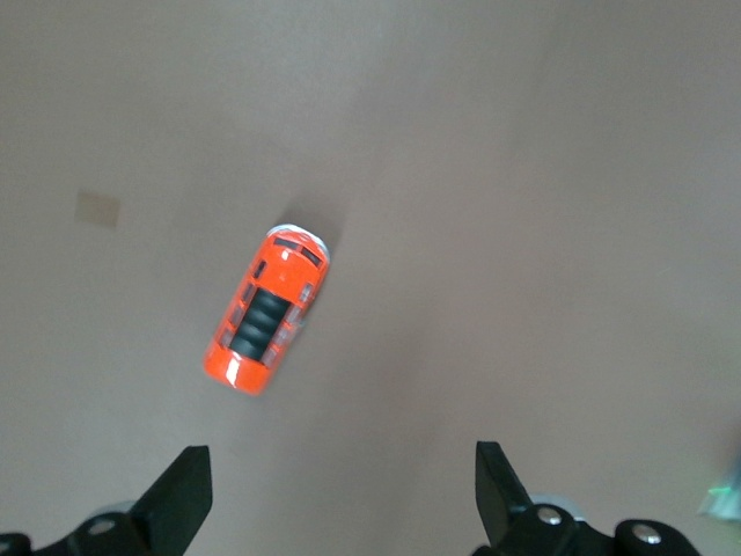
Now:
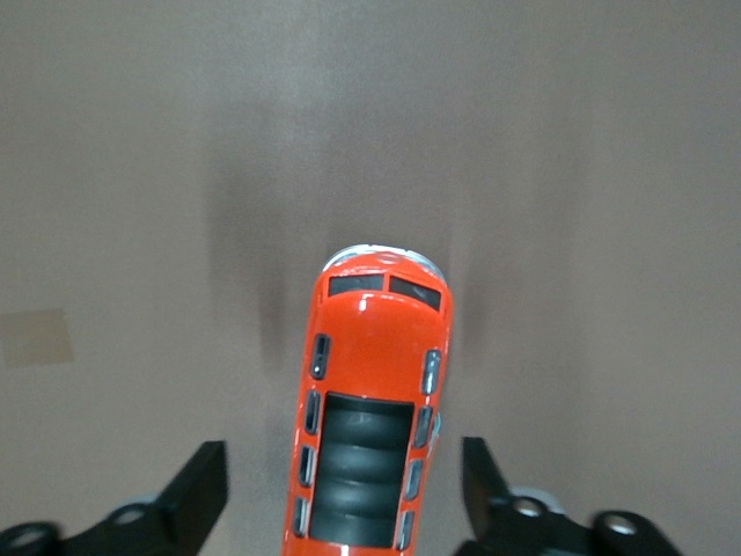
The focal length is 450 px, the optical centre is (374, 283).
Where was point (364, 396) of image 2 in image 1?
[274, 293]
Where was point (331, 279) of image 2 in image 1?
[276, 238]
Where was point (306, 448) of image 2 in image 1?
[239, 307]
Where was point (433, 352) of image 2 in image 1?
[309, 284]
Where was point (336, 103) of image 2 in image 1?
[304, 154]
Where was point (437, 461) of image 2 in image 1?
[293, 346]
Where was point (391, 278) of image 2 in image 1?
[303, 247]
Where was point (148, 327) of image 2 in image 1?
[166, 227]
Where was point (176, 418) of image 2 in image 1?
[163, 280]
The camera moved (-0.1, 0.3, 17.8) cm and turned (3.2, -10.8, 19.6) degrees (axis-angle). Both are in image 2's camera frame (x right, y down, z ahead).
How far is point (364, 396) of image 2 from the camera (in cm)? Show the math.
Match in image 1: (274, 293)
Lens distortion: small
With the camera's turn undone = (274, 293) rotated by (-3.2, 10.8, -19.6) degrees = (372, 335)
Shift in y = 335 - 396 = -61 px
Pixels from centre = 335 - 283 = 52 px
Depth = (focal length * move down - pixels from centre * move ahead) / shift = (450 * 0.3 - 52 * 17.8) / (-61) = (135 - 925.6) / (-61) = -790.6 / (-61) = 13.0 cm
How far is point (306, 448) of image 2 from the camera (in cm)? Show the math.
Match in image 1: (239, 307)
Lens distortion: small
With the camera's turn undone = (239, 307) rotated by (-3.2, 10.8, -19.6) degrees = (345, 359)
Shift in y = 359 - 448 = -89 px
Pixels from centre = 359 - 283 = 76 px
Depth = (focal length * move down - pixels from centre * move ahead) / shift = (450 * 0.3 - 76 * 17.8) / (-89) = (135 - 1352.8) / (-89) = -1217.8 / (-89) = 13.7 cm
